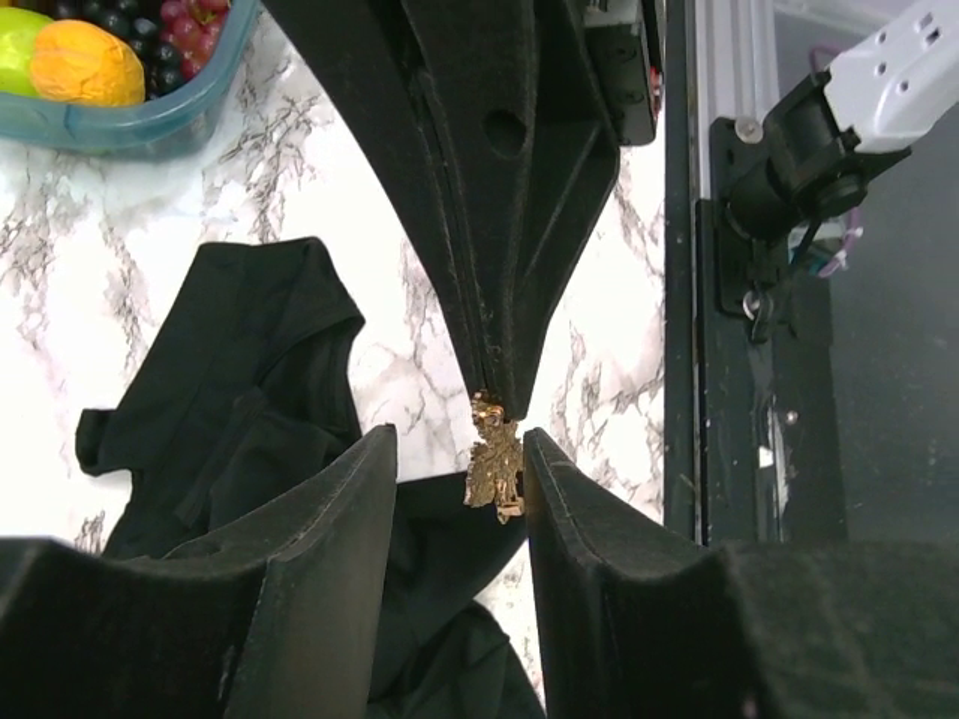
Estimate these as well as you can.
What's the forward offset of the fruit tub near 171,126 from the fingertips along the tool axis in centimeters? 25.7 cm.
Do I correct left or right to get aligned with the fruit tub near 171,126? Left.
